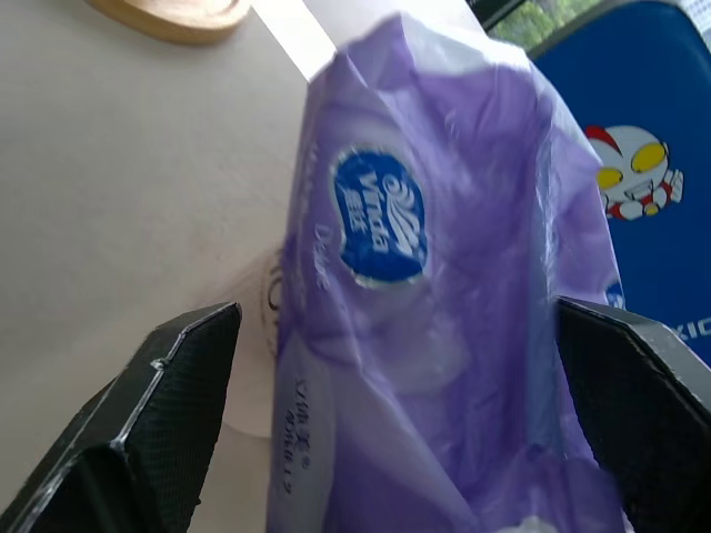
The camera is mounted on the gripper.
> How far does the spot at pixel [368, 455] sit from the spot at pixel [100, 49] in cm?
Approx. 25.0 centimetres
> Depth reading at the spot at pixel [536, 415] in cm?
Approx. 9.1 centimetres
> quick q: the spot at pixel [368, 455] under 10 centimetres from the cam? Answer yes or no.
Yes
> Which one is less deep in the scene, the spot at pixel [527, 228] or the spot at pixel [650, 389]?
The spot at pixel [650, 389]
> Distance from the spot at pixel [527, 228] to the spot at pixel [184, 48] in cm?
Approx. 25.2 centimetres
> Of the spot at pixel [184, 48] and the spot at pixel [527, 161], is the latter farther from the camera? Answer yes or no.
No
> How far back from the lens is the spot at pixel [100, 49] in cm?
Approx. 22.8 centimetres
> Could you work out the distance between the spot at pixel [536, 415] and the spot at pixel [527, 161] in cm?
Approx. 6.5 centimetres
